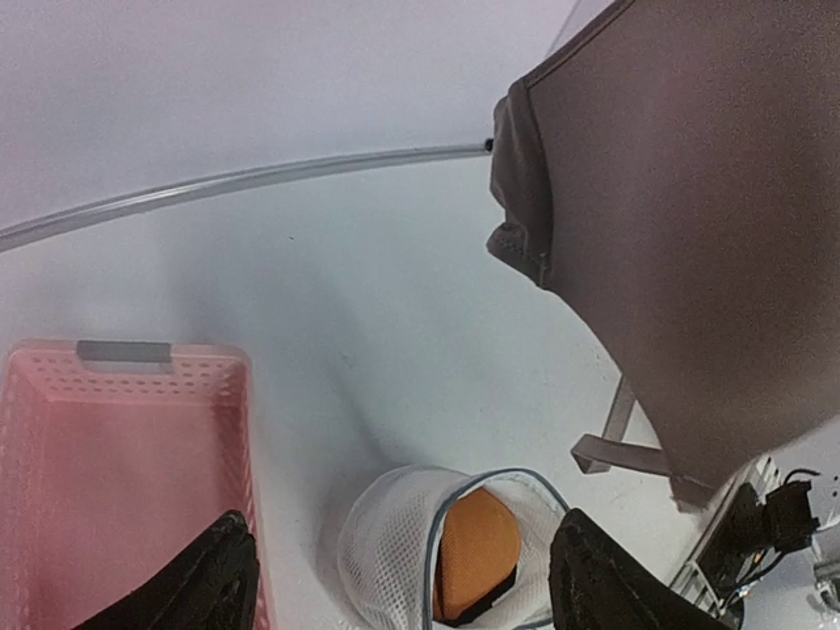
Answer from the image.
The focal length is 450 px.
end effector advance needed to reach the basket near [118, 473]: 15.7 cm.
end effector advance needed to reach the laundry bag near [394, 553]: 10.1 cm.
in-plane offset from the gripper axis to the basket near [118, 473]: 24.6 cm to the left and 17.1 cm down.
